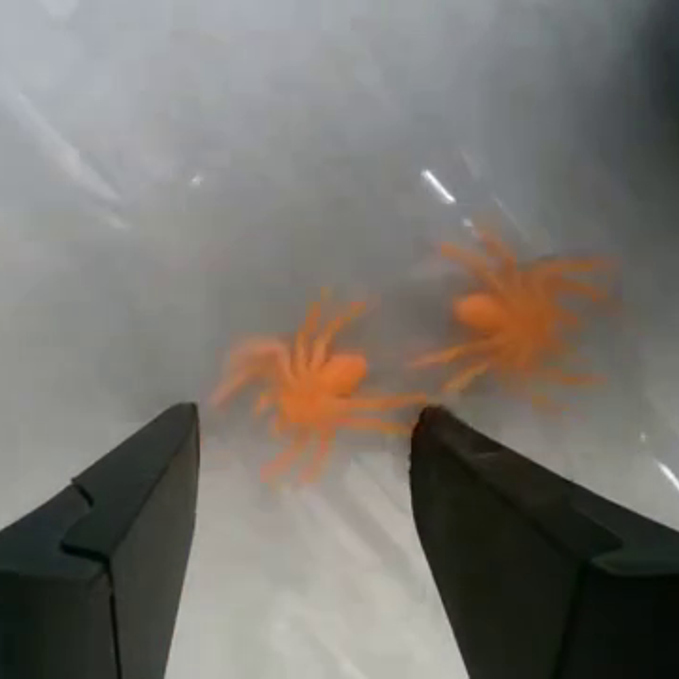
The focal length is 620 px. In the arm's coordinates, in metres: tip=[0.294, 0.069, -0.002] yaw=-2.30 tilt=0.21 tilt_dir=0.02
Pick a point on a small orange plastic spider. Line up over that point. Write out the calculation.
Small orange plastic spider: at (312, 395)
Spot straight below the gripper: (317, 434)
Error right in the picture ≈ -0.002 m
Error up in the picture ≈ 0.008 m
Picture right, in the arm's axes = (cos(yaw), sin(yaw)) = (cos(-2.30), sin(-2.30)) = (-0.666, -0.746)
Picture up, in the arm's axes = (-sin(yaw), cos(yaw)) = (0.746, -0.666)
Move = error right · picture right + error up · picture up = -0.002 · (-0.666, -0.746) + 0.008 · (0.746, -0.666) = (0.007, -0.004) m
Goal = tip + move = (0.294, 0.069) + (0.007, -0.004) = (0.301, 0.065) m
Distance to move = √(0.007² + (-0.004)²) = 0.008 m
Lined up already (within 0.02 m)? 0.008 < 0.02, so yes
